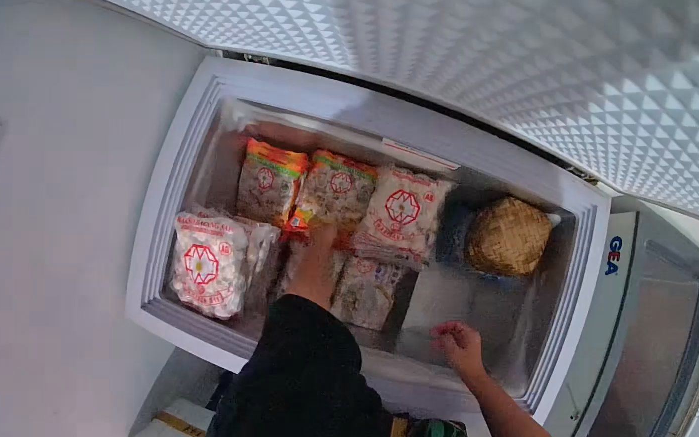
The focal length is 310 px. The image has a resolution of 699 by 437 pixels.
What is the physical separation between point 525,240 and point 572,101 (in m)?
0.417

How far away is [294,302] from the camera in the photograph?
39.8cm

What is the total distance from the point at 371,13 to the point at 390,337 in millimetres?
810

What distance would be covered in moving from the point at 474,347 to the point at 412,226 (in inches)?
11.20

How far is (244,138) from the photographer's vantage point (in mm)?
713

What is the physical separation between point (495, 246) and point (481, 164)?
6.82 inches

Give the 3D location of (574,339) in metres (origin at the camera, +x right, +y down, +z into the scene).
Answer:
(0.436, 0.237, 0.450)

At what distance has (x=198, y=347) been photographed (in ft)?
1.444

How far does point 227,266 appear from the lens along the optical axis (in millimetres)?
498

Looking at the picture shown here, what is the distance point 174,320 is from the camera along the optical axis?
47.1 centimetres

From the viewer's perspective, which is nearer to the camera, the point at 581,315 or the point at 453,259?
the point at 581,315

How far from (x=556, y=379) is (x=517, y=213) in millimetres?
358

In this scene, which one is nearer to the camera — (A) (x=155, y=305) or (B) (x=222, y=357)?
(B) (x=222, y=357)

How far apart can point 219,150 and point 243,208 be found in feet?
0.680

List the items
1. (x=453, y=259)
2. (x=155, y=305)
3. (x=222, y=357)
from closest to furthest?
(x=222, y=357)
(x=155, y=305)
(x=453, y=259)

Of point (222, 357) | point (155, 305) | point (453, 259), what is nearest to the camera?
point (222, 357)

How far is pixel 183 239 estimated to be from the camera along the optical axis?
0.494 metres

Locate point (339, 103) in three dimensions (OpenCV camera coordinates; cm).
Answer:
(-2.1, -19.6, 50.1)

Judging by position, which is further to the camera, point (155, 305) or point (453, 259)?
point (453, 259)

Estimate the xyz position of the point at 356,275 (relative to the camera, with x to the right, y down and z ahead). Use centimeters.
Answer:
(1.8, 14.9, 79.7)

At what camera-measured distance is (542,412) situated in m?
0.438

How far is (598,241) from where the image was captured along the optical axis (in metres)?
0.469

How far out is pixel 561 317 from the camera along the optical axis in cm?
47.8
